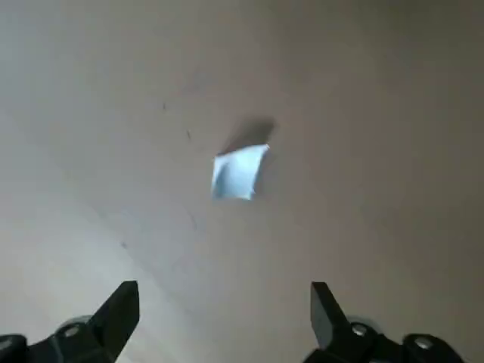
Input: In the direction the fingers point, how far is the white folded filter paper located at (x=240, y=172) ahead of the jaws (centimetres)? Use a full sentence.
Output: The fingertips would draw level with the white folded filter paper located at (x=240, y=172) after a forward move of 15.9cm.
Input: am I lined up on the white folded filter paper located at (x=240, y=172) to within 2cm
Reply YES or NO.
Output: NO
